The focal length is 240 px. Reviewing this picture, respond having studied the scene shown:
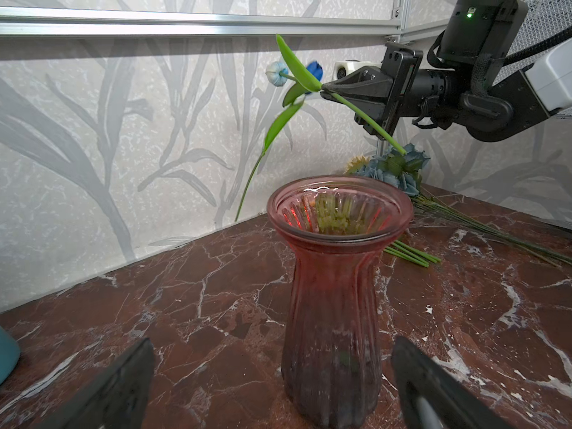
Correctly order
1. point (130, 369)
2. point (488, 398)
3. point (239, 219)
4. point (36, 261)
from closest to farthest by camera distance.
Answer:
1. point (130, 369)
2. point (488, 398)
3. point (36, 261)
4. point (239, 219)

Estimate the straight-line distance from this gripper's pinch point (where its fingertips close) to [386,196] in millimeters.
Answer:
140

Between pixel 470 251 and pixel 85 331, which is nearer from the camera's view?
pixel 85 331

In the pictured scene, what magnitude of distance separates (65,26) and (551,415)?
728 millimetres

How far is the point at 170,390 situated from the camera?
0.275 metres

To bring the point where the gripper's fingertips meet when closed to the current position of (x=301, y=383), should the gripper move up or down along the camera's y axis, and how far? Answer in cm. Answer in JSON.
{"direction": "down", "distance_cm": 9.6}

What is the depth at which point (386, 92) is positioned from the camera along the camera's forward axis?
0.297m

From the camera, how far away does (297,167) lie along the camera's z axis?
700mm

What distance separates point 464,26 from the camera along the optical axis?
292 millimetres

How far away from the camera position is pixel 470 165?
2.227ft

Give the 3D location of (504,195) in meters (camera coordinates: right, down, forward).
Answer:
(0.547, -0.045, 0.635)

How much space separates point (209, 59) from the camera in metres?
0.480

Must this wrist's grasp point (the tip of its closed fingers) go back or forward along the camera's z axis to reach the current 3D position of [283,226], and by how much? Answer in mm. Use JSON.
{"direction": "forward", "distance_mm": 56}

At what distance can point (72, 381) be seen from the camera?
11.23 inches

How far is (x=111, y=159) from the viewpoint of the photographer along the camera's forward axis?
43.8 centimetres

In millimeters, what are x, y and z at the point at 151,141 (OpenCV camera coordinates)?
(-273, -137, 468)

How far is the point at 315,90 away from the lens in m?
0.303

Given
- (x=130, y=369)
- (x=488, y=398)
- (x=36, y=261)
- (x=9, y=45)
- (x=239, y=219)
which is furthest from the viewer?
(x=239, y=219)

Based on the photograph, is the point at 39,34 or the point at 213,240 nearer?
the point at 39,34

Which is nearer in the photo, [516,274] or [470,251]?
[516,274]

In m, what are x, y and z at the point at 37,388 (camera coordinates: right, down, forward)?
(-0.308, 0.201, 0.279)

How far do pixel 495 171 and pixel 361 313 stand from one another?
0.671 metres

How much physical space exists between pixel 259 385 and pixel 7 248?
488 millimetres

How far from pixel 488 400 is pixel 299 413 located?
0.642 ft

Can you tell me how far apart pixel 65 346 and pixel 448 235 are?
683 millimetres

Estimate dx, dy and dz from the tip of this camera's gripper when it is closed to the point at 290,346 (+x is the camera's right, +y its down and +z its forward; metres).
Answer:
(0.009, 0.066, 0.131)

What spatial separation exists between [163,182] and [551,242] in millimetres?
767
